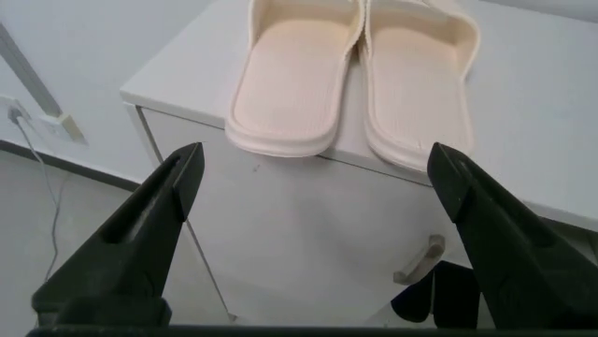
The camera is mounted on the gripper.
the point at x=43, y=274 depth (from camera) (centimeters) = 78.0
